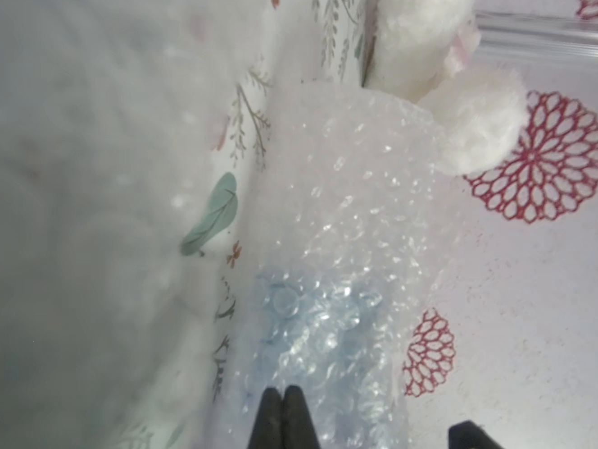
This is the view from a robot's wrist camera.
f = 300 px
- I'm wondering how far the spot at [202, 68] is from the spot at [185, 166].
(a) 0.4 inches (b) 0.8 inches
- b
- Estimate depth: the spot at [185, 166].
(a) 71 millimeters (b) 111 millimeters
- a
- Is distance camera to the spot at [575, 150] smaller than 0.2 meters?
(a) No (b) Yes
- a
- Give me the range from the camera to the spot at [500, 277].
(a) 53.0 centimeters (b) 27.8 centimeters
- a
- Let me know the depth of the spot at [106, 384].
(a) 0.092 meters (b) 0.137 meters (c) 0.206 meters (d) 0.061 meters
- d
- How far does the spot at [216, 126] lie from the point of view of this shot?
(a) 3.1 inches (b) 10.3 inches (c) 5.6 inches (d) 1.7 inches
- a
